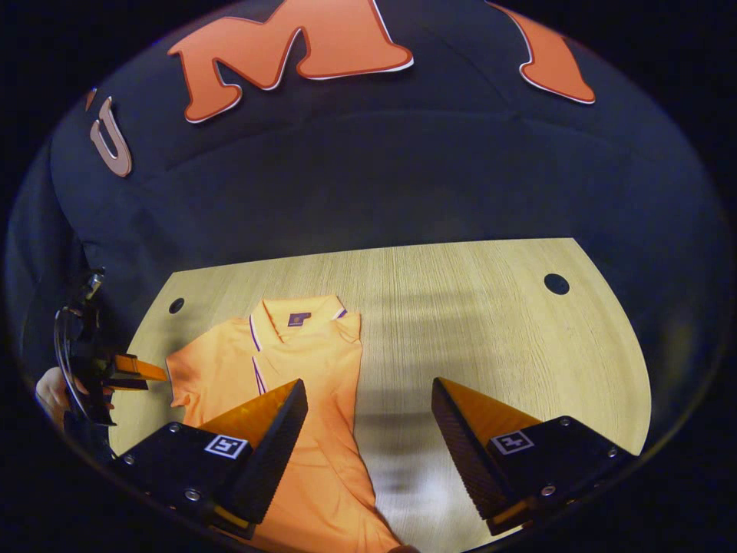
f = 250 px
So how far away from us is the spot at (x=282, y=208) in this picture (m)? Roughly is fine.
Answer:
0.42
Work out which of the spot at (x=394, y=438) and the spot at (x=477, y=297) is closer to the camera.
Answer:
spot at (x=394, y=438)
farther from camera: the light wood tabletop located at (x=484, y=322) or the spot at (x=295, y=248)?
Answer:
spot at (x=295, y=248)
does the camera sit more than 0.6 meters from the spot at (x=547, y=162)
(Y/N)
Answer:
N.
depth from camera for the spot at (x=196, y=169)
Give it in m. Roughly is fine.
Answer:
0.33
